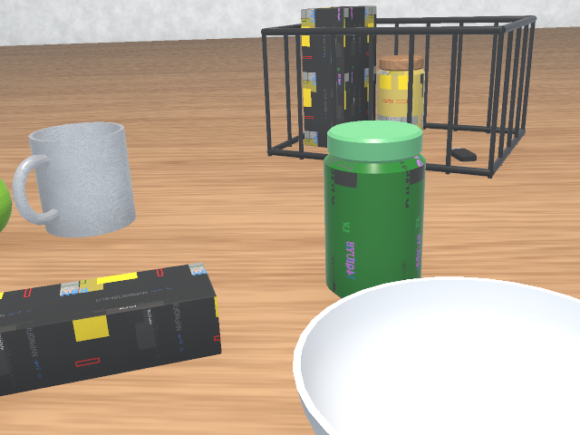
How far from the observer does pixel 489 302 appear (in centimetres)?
31.0

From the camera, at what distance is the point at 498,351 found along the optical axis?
0.305 metres

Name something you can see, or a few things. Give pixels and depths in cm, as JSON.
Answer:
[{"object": "jar", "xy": [372, 205], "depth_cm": 37.0}, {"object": "box", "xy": [346, 70], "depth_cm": 77.1}]

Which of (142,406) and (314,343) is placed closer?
(314,343)

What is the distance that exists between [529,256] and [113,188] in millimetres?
352

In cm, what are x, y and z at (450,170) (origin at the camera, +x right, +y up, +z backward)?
(17.8, 5.2, -67.5)

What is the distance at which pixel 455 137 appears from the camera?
2.775 feet

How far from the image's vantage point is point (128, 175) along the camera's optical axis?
22.04 inches

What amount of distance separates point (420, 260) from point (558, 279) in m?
0.107

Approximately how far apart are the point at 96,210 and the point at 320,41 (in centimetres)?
38.4

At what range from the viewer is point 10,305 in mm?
338

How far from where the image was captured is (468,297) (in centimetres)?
31.2

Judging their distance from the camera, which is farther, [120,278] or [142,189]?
[142,189]

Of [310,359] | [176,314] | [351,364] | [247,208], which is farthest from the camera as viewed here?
[247,208]

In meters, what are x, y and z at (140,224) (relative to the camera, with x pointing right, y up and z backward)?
(-0.139, -0.006, -0.564)

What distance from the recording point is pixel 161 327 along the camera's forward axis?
0.337 metres

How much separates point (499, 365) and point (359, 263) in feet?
0.368

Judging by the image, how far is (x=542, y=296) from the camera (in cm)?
29.7
